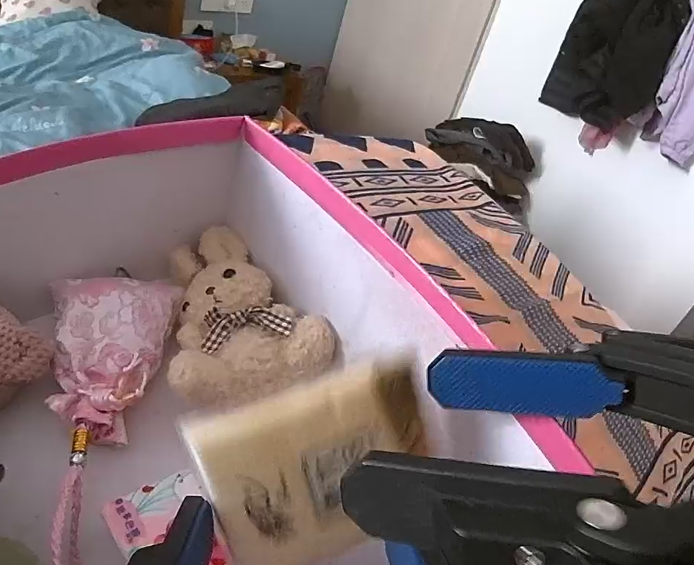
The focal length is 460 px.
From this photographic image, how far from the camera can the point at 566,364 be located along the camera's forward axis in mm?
118

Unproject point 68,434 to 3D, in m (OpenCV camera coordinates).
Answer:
(-0.121, 0.061, 0.164)

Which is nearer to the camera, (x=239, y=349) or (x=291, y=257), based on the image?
(x=239, y=349)

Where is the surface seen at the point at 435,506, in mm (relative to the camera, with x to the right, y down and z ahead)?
(18, 41, 78)

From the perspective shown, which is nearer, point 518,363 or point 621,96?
point 518,363

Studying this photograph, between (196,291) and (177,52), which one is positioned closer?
(196,291)

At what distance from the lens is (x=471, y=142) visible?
144.9cm

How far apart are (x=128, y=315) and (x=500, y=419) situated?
16.5cm

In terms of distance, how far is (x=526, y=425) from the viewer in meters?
0.137

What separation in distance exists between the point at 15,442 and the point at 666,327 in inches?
61.89

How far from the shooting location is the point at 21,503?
13.5 centimetres

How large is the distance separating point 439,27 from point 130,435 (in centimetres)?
196.5

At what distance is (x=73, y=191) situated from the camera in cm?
18.8

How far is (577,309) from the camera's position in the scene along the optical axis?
0.405 meters

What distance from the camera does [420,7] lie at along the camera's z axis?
1.726 meters

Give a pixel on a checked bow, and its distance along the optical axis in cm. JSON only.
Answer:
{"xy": [273, 322], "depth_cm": 21.4}

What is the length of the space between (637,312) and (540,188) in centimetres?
54.1

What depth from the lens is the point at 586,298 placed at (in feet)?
1.386
